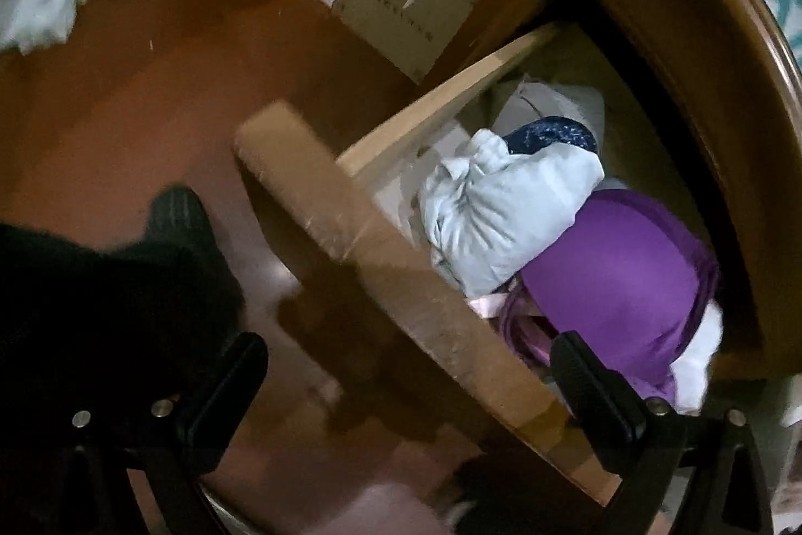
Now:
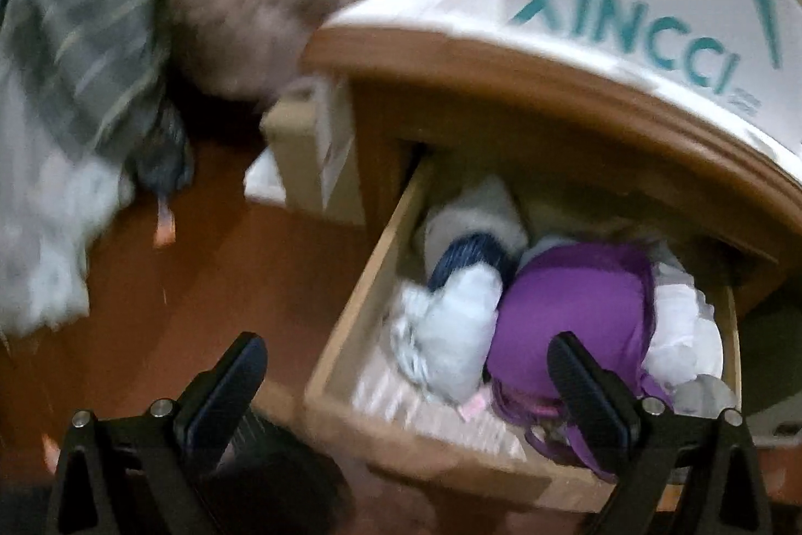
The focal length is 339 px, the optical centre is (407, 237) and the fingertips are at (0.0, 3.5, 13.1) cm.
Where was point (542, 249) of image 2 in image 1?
[618, 187]
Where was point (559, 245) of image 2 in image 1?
[634, 196]
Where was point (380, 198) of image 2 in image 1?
[495, 23]
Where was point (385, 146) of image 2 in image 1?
out of view
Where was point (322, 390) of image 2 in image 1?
[358, 169]
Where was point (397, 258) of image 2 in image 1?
[473, 97]
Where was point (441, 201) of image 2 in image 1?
[533, 75]
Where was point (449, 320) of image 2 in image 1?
[533, 190]
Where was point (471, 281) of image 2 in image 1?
[582, 164]
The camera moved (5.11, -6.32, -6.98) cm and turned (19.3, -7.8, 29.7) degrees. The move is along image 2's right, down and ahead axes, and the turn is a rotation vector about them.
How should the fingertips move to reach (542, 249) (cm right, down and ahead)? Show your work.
Match in image 1: (618, 187)
Lens distortion: too large to triangulate
Depth by eye ≈ 29.4 cm
Right of the camera ≈ 12.4 cm
Down from the camera ≈ 1.2 cm
Offset = (right, down, depth) - fingertips = (12.4, 1.2, 29.4) - (0.0, 3.5, 13.1) = (12.4, -2.3, 16.3) cm
Between the fingers? no
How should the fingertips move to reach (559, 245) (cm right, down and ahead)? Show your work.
Match in image 1: (634, 196)
Lens distortion: too large to triangulate
Depth by eye ≈ 28.4 cm
Right of the camera ≈ 13.7 cm
Down from the camera ≈ 0.7 cm
Offset = (right, down, depth) - fingertips = (13.7, 0.7, 28.4) - (0.0, 3.5, 13.1) = (13.7, -2.8, 15.3) cm
Between the fingers? no
